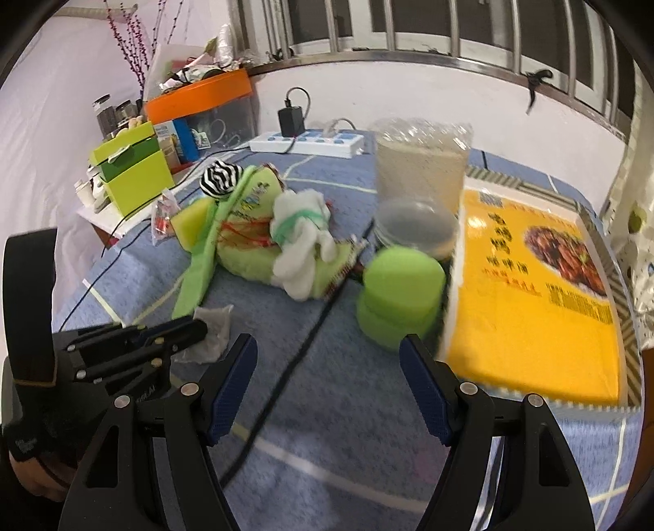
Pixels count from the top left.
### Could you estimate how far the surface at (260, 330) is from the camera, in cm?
19.6 centimetres

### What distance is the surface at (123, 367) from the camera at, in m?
0.100 metres

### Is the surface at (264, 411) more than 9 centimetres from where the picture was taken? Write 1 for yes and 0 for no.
1

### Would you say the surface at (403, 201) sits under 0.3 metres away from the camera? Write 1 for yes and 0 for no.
1

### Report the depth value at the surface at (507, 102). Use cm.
32.4 centimetres

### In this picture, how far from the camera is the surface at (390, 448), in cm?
12.5 centimetres

